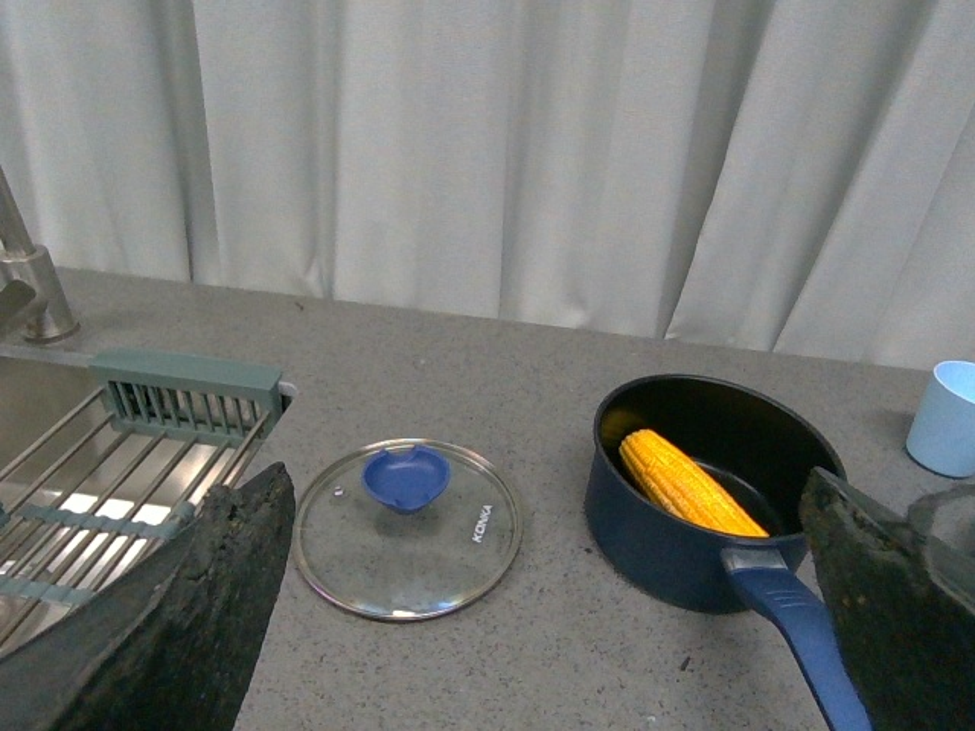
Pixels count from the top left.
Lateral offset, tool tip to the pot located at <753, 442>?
Around 20.2 cm right.
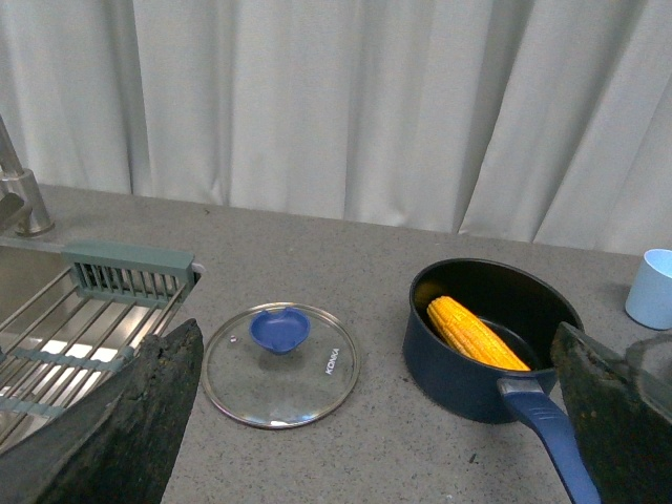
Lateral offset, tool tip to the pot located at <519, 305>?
Around 20.2 cm right.
